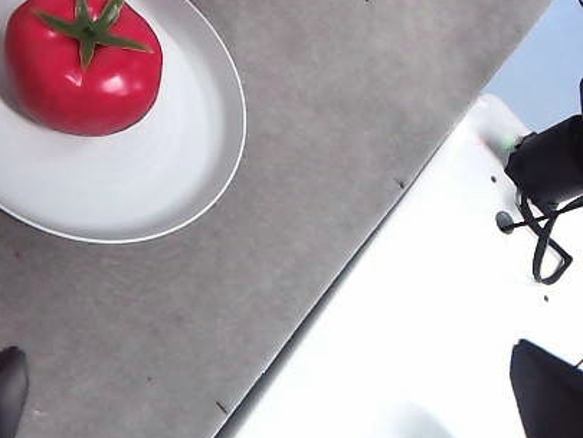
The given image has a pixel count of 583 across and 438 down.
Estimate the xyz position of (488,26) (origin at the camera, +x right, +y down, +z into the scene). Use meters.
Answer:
(0.185, -0.180, 0.617)

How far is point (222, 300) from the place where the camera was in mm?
396

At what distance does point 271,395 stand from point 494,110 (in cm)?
33.4

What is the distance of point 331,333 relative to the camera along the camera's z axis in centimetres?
42.9

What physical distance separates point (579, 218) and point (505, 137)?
10.1 cm

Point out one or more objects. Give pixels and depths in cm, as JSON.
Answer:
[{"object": "tomato", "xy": [82, 58], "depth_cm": 32.8}]

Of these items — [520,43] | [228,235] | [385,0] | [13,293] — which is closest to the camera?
[13,293]

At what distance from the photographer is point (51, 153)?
365 millimetres

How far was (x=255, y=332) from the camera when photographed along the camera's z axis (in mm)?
401

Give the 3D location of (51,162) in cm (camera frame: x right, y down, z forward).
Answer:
(-13.5, -3.2, 36.3)

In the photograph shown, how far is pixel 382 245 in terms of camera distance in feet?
1.548

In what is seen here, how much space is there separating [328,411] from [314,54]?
0.259 metres

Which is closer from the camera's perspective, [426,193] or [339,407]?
[339,407]

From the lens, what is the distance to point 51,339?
1.114ft

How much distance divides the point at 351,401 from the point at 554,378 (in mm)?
328

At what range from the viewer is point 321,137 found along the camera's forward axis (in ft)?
1.556

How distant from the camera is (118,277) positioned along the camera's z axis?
1.205 feet

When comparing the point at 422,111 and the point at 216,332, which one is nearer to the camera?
the point at 216,332
